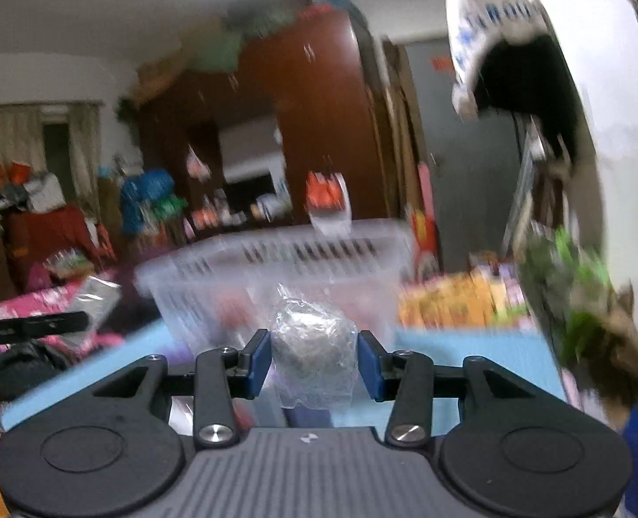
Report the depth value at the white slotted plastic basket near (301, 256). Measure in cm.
44.2
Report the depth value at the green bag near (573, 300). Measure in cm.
55.0
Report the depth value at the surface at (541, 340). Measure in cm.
30.3
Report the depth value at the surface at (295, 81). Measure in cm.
240.4
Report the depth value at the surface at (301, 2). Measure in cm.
235.0
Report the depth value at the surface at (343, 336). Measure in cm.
12.7
